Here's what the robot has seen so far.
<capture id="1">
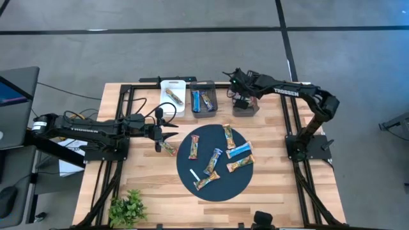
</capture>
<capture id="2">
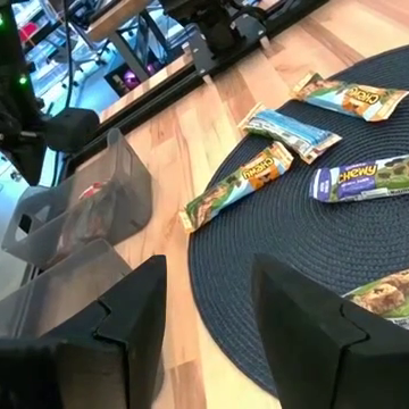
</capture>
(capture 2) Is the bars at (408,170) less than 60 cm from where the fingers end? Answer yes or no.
yes
